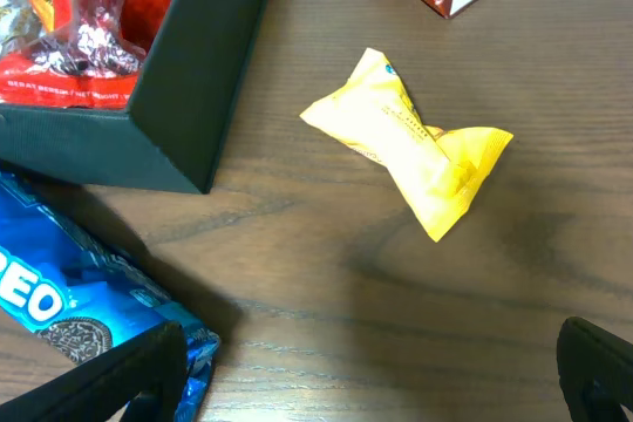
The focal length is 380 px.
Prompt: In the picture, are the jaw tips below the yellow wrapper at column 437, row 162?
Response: Yes.

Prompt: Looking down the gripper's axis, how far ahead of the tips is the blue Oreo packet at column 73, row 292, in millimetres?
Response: Approximately 63 mm.

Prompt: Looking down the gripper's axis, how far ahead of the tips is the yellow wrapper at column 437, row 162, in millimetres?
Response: Approximately 107 mm.

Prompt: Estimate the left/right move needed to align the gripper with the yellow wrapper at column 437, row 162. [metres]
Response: Around 0.034 m to the right.

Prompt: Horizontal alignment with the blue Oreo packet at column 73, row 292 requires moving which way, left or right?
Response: Looks like left.

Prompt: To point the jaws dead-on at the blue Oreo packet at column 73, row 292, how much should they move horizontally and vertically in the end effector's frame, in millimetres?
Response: Shift 129 mm to the left and 31 mm down.

